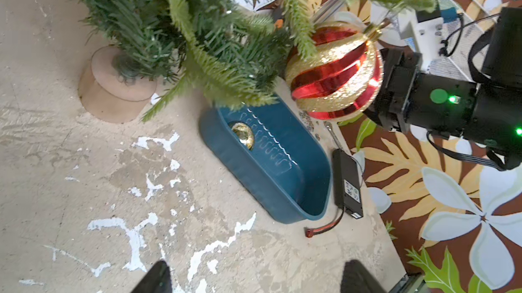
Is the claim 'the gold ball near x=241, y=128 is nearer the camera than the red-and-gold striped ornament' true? no
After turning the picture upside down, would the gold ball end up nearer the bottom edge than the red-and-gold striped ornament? no
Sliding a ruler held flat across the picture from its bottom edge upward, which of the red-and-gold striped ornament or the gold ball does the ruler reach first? the gold ball
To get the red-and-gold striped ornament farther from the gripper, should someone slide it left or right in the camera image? right
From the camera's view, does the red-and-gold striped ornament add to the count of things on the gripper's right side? yes
